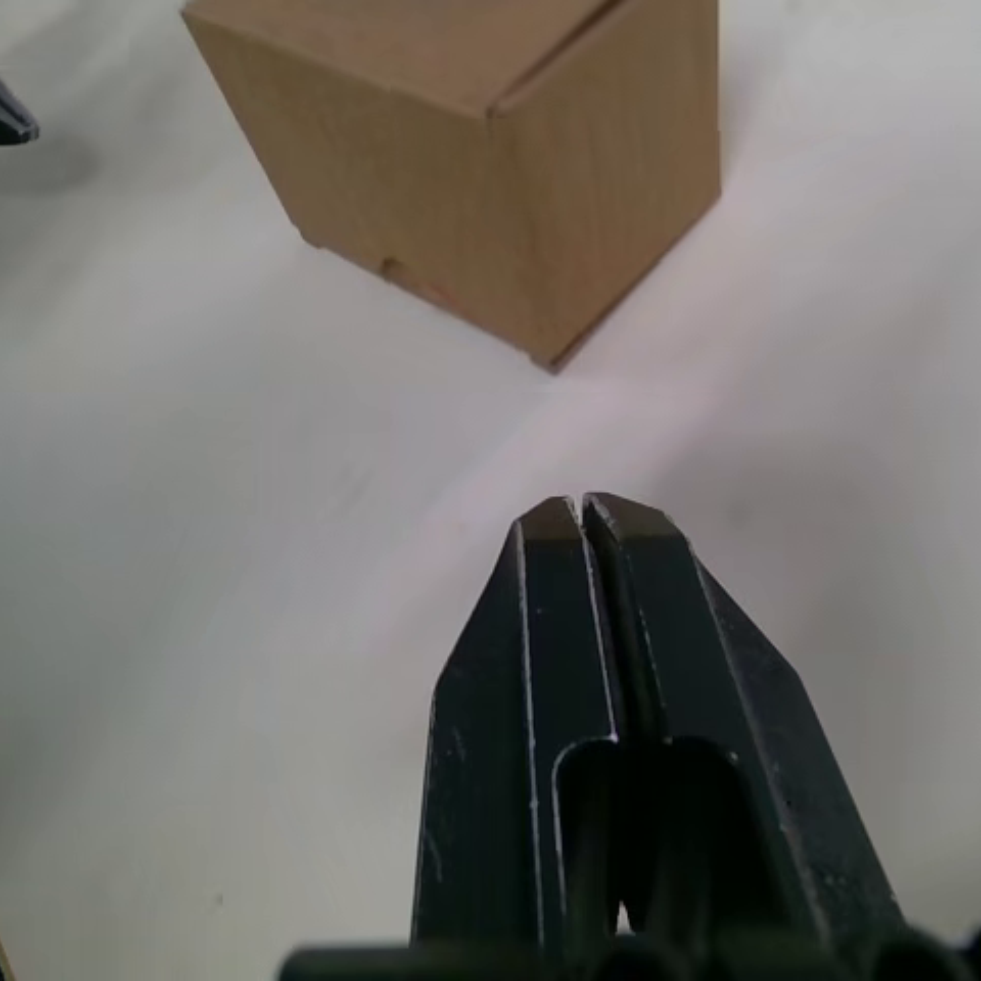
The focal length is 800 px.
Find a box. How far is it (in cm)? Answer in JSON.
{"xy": [505, 154], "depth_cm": 14.4}
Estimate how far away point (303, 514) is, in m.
0.183
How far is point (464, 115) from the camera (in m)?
0.141
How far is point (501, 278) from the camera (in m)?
0.174
